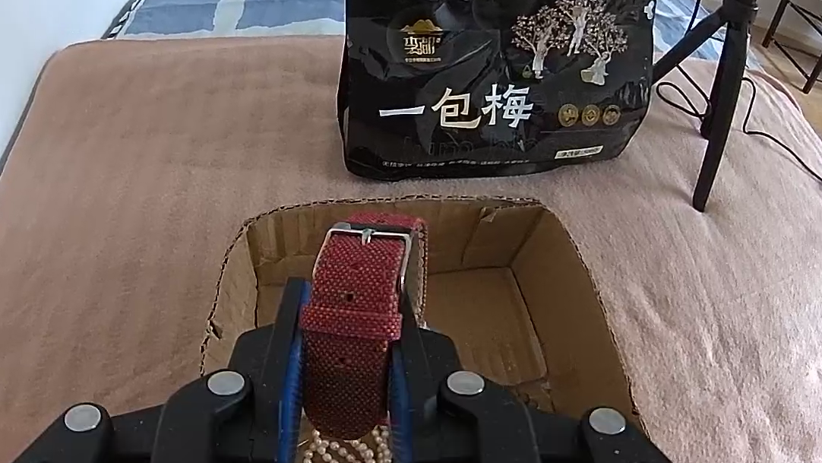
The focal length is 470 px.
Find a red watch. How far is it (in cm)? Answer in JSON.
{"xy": [370, 263], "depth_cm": 9.9}
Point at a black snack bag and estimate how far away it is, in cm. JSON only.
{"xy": [475, 64], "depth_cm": 29.0}
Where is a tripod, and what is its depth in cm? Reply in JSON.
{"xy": [728, 16], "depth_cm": 26.4}
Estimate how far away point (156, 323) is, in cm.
24.7
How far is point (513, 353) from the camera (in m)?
0.235
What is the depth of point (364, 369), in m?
0.091
